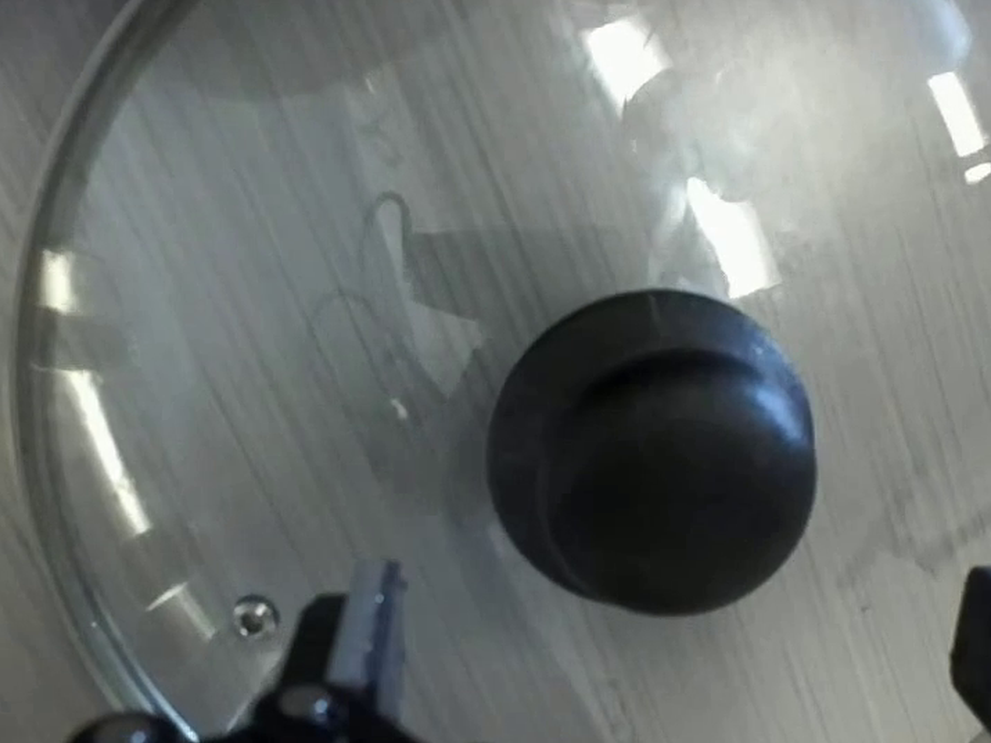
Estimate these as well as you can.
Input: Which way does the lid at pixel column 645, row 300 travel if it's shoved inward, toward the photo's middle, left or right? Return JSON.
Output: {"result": "left"}
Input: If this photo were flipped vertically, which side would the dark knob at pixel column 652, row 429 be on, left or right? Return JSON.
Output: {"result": "right"}
